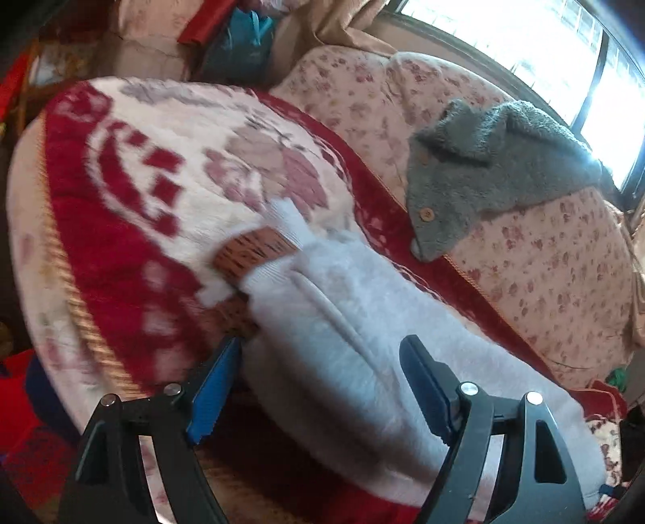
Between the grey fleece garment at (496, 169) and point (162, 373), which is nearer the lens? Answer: point (162, 373)
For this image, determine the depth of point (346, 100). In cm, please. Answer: 49.9 cm
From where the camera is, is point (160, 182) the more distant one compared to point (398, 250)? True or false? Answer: false
